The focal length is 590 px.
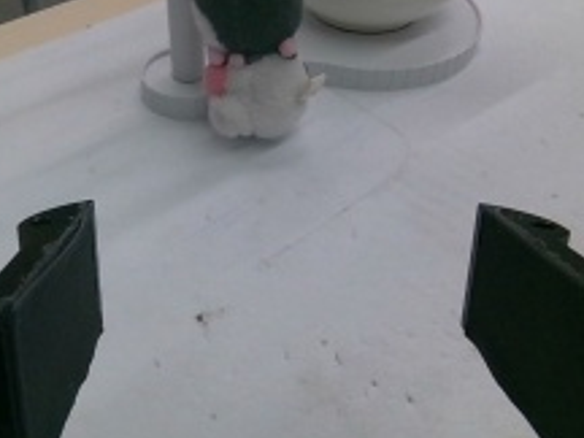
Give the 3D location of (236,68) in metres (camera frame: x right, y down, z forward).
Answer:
(-0.029, -0.077, 0.299)

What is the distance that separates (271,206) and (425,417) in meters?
0.12

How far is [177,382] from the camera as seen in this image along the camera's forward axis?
0.22 metres

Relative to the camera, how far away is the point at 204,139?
1.073 ft

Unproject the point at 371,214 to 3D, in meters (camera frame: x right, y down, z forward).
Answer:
(0.038, -0.002, 0.297)

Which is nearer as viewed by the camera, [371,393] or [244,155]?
[371,393]

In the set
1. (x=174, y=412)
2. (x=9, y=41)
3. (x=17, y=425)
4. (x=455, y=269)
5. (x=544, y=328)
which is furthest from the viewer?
(x=9, y=41)

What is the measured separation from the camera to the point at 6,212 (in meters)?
0.28

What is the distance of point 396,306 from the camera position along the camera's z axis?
260 millimetres

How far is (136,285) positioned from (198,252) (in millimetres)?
33

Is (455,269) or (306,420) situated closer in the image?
(306,420)

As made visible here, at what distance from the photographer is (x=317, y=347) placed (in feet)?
0.80

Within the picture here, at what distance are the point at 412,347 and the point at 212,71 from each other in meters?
0.17

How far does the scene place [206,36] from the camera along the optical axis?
0.29 m

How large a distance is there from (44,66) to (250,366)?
0.25 m

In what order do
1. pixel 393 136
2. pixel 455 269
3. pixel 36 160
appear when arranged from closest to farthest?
pixel 455 269 → pixel 36 160 → pixel 393 136

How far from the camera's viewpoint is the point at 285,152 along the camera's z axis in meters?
0.32

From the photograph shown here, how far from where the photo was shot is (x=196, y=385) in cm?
22.4

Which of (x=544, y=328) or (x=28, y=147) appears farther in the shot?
(x=28, y=147)

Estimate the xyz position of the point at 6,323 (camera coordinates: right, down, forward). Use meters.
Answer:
(-0.034, 0.012, 0.066)

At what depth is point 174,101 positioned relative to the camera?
0.33 metres

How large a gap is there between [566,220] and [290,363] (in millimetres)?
163

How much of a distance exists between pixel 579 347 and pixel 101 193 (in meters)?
0.25
